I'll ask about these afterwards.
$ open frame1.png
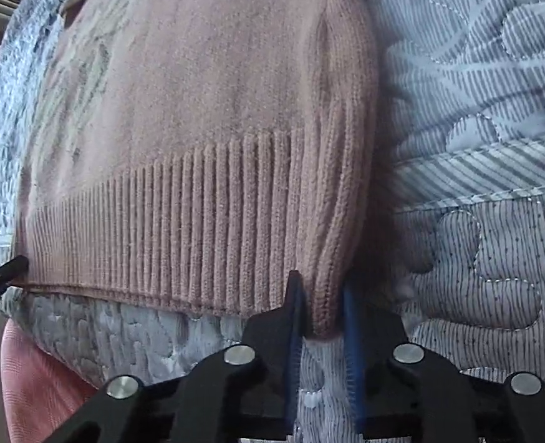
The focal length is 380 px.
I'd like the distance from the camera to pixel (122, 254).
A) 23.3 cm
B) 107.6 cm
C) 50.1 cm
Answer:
A
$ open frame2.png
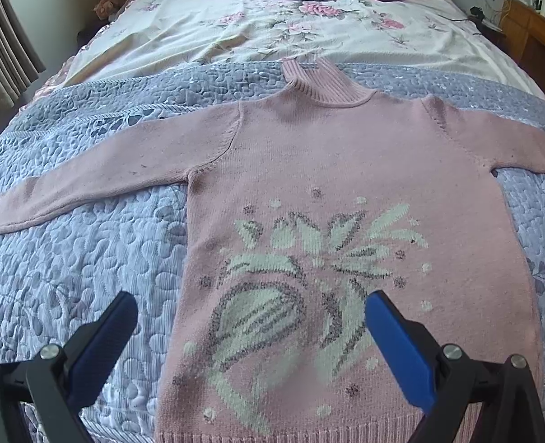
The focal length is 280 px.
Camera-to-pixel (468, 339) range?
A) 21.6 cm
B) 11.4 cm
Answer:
A
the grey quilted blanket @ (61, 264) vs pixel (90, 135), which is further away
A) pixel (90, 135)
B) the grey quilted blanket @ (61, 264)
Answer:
A
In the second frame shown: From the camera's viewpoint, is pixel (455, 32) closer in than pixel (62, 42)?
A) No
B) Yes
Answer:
B
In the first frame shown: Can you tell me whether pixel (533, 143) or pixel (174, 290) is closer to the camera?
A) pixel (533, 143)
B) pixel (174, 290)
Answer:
A
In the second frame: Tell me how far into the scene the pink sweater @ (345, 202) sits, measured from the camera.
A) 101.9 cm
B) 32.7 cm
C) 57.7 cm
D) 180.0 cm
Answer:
B
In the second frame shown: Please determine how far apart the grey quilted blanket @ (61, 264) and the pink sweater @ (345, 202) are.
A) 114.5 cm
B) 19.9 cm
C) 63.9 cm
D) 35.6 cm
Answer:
D
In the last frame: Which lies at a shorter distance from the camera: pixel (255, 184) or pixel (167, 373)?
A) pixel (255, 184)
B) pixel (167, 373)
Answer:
B
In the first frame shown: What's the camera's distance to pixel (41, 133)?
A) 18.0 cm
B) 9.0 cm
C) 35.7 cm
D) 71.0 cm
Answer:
C
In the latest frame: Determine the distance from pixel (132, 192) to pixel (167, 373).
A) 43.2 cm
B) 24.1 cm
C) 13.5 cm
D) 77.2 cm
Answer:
B
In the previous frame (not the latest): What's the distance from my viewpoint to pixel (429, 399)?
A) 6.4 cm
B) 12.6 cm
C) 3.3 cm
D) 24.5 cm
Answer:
A
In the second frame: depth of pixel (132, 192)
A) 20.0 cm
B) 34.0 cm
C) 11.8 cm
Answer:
B
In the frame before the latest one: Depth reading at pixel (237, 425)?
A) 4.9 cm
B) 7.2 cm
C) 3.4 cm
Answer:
B
